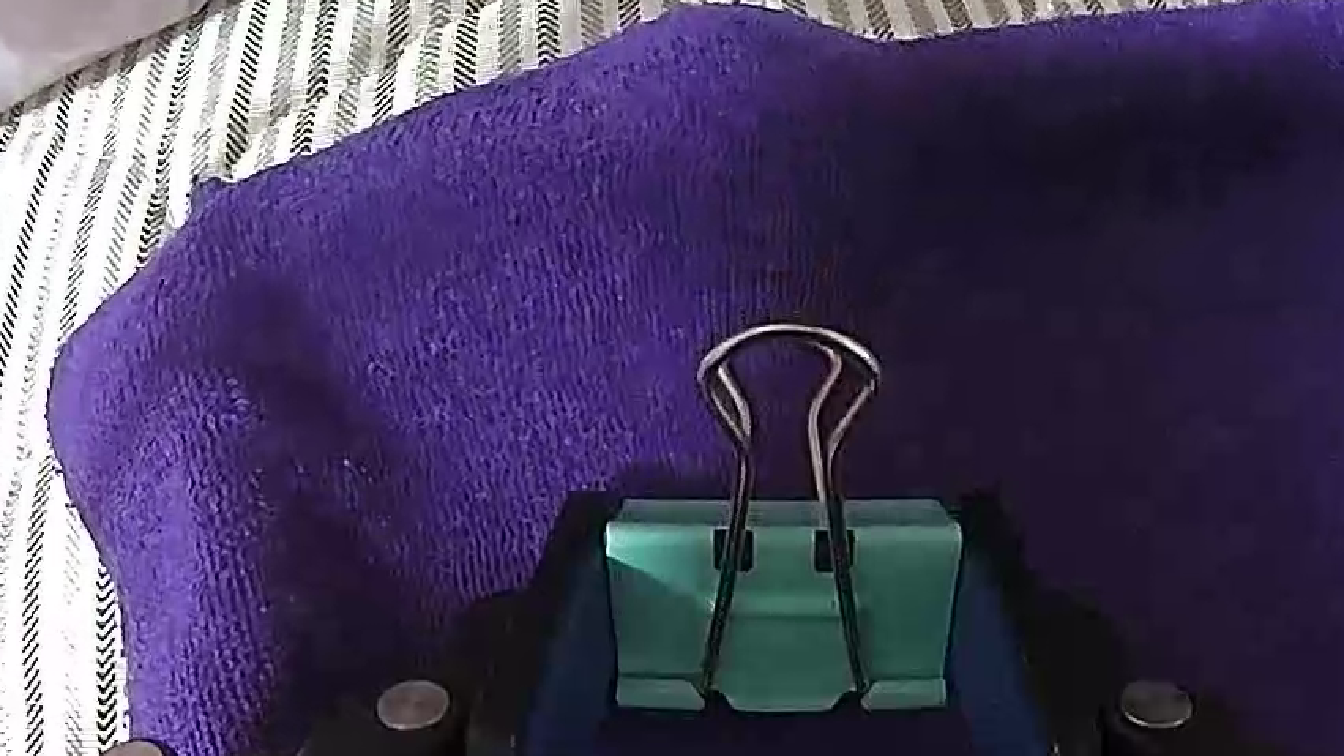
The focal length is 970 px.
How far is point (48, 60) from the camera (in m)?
0.151
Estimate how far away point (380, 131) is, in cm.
11.9
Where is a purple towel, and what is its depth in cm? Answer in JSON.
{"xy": [1210, 284], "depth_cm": 15.0}
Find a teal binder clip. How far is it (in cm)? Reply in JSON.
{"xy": [756, 606], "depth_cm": 10.6}
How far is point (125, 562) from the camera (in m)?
0.095
